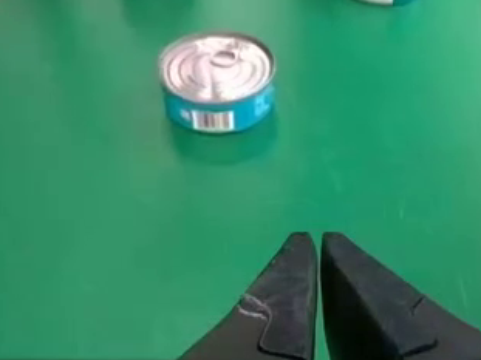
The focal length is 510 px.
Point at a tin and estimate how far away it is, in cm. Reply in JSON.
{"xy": [214, 65], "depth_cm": 36.5}
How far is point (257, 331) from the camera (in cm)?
6.5
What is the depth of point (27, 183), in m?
0.331
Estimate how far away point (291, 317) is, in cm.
6.8
